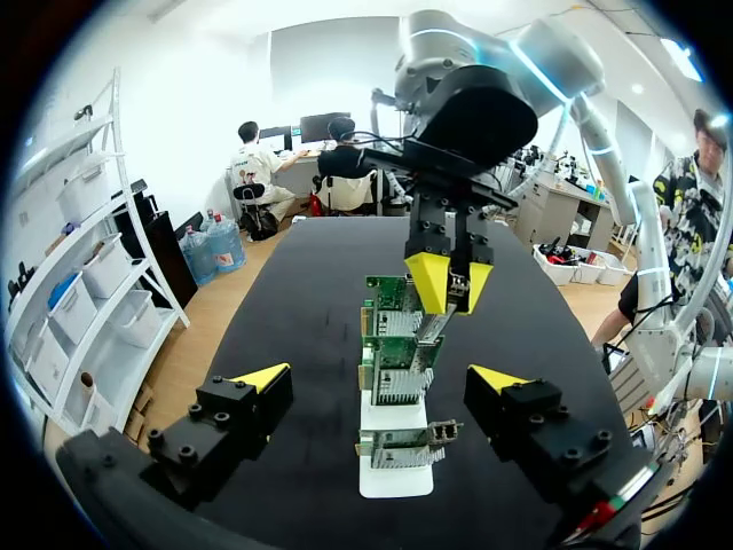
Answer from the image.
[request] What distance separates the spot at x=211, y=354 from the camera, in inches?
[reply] 44.5
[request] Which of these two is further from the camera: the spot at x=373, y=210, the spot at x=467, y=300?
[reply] spot at x=373, y=210
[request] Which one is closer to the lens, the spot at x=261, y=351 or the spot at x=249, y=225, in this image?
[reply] spot at x=261, y=351
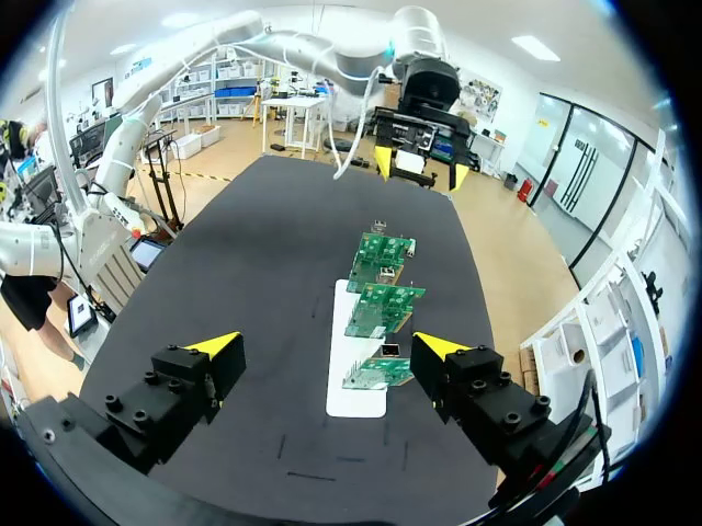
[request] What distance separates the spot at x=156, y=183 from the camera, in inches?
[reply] 49.0
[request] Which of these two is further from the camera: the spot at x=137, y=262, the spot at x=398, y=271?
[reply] spot at x=137, y=262
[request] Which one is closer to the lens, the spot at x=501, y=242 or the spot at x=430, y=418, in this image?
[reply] spot at x=430, y=418
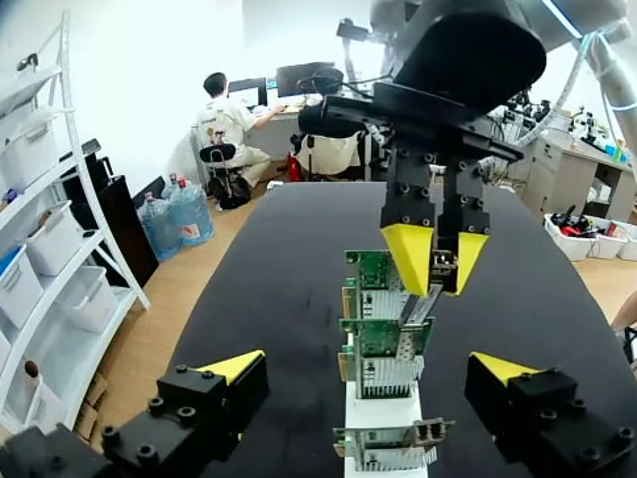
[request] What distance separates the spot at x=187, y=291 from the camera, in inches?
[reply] 60.9
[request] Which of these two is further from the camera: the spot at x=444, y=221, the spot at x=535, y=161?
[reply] spot at x=535, y=161
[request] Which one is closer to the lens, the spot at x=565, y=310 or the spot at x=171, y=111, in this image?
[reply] spot at x=565, y=310
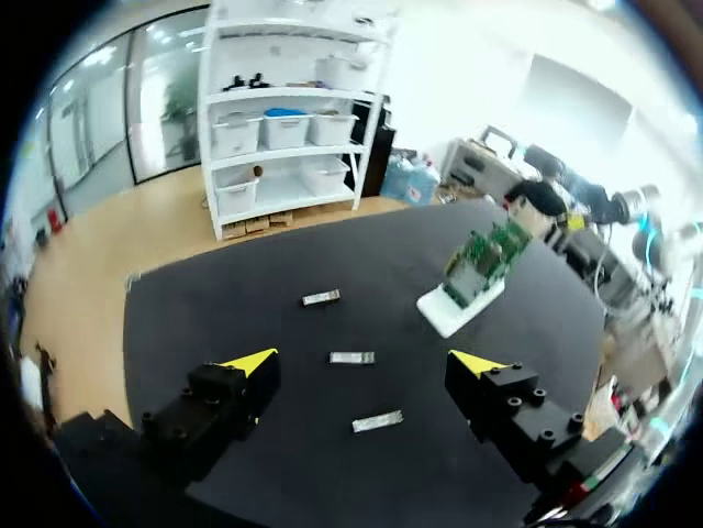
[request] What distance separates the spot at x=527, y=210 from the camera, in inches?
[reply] 59.1
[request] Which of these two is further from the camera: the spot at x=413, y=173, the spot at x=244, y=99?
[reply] spot at x=413, y=173
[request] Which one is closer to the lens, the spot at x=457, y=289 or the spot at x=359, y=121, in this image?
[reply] spot at x=457, y=289
